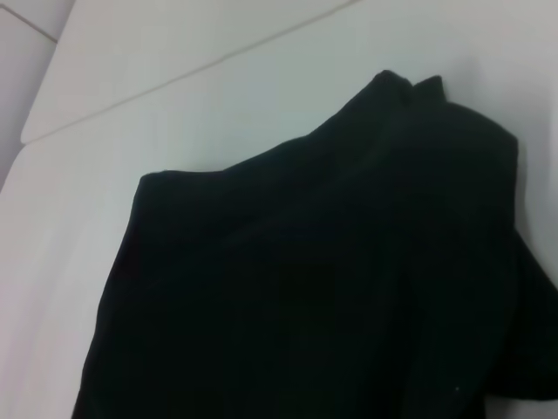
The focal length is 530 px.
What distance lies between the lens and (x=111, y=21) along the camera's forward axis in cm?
66.3

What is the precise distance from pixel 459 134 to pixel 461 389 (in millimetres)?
114

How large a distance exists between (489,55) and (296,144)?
12.1 cm

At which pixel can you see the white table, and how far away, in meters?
[174, 114], 0.459 meters

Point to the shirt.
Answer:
(331, 288)

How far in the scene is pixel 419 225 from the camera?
0.787 feet

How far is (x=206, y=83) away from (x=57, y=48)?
440 millimetres

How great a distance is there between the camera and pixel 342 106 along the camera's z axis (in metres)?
0.322

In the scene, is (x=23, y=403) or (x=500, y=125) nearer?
(x=500, y=125)

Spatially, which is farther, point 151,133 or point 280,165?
point 151,133

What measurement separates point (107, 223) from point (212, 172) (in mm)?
141

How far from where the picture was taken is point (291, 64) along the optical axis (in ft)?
1.230

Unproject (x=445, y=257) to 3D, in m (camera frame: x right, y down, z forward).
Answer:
(0.070, 0.020, 0.228)

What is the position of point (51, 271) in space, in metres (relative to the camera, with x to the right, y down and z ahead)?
(-0.215, 0.055, 0.494)

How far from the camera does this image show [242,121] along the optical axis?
38.6cm

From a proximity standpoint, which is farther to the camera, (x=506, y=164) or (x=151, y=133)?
(x=151, y=133)

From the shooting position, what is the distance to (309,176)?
30.9 centimetres

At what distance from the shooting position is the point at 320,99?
33.8 cm

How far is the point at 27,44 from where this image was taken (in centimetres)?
77.3
